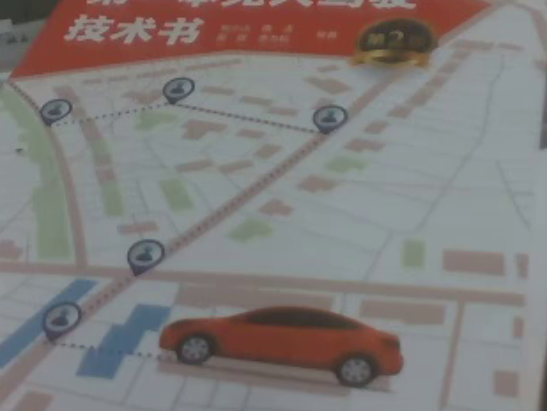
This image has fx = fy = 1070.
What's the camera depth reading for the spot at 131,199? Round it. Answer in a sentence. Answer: It's 32 centimetres away.
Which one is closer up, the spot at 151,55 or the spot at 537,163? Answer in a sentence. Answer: The spot at 537,163 sits closer.
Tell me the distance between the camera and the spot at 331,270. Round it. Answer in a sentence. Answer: The spot at 331,270 sits about 30 centimetres away.
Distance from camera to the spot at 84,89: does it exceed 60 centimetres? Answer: No.
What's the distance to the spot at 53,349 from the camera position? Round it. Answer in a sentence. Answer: That's 29 centimetres.
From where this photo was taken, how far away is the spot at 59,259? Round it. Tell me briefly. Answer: About 31 centimetres from the camera.
